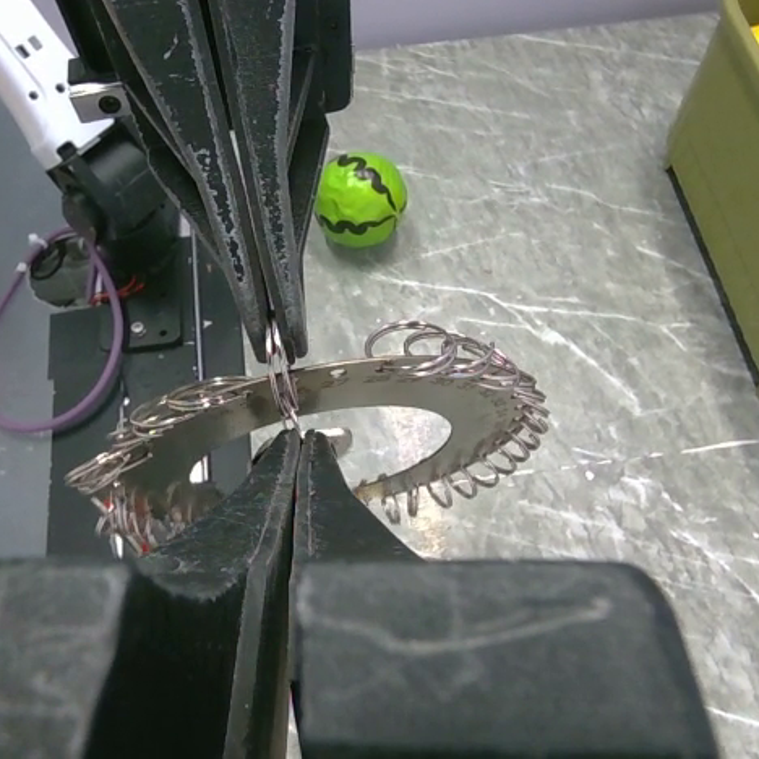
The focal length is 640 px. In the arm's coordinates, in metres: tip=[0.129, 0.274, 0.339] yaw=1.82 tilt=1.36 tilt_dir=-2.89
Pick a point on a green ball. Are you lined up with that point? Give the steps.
Green ball: at (364, 198)
Where the gripper would land if lowered vertically: (334, 617)
Gap right in the picture ≈ 0.027 m
Gap up in the picture ≈ 0.314 m
Picture right, in the arm's axes = (cos(yaw), sin(yaw)) = (cos(1.82), sin(1.82)) = (-0.247, 0.969)
Picture up, in the arm's axes = (-sin(yaw), cos(yaw)) = (-0.969, -0.247)
Move = gap right × picture right + gap up × picture up = 0.027 × (-0.247, 0.969) + 0.314 × (-0.969, -0.247) = (-0.311, -0.051) m
Goal = tip + move = (0.129, 0.274) + (-0.311, -0.051) = (-0.182, 0.223) m
Distance to move = √((-0.311)² + (-0.051)²) = 0.315 m
Lined up (within 0.02 m)? 0.315 ≥ 0.02, so no
